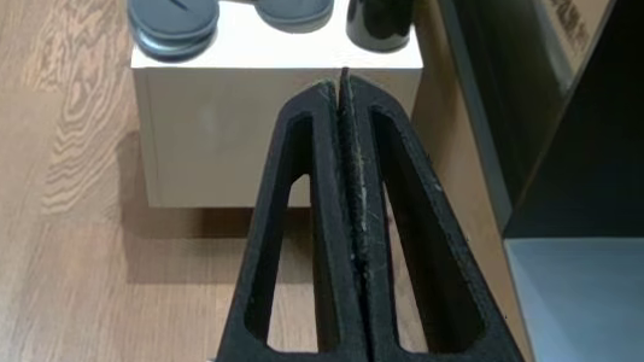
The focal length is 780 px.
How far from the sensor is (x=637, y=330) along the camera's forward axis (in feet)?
2.740

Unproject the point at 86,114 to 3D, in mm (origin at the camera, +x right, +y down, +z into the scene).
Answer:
(-457, -130, 1447)

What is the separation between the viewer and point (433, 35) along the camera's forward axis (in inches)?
46.39

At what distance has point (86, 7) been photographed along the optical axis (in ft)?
5.377

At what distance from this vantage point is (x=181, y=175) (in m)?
1.145

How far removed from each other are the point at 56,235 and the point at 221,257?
0.279 meters

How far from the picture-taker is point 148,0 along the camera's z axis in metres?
0.997

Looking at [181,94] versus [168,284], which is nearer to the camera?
[181,94]

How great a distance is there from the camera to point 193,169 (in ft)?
3.717

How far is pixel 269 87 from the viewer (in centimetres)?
102.3

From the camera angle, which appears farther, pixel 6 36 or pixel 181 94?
pixel 6 36

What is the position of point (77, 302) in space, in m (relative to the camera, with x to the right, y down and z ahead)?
(-0.387, 0.187, 1.199)

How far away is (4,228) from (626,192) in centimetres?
95.7

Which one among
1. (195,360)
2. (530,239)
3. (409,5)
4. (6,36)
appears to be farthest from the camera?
(6,36)

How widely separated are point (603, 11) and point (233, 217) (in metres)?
0.796

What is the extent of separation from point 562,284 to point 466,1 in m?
0.450

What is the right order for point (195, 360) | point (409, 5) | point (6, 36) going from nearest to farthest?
point (409, 5), point (195, 360), point (6, 36)

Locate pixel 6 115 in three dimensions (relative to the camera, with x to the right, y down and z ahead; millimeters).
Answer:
(-605, -127, 1427)

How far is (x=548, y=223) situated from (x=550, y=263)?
0.144 feet

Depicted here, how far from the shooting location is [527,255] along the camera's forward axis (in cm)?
87.8

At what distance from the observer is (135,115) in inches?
57.32

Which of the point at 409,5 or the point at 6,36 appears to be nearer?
the point at 409,5

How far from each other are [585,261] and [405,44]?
366 mm
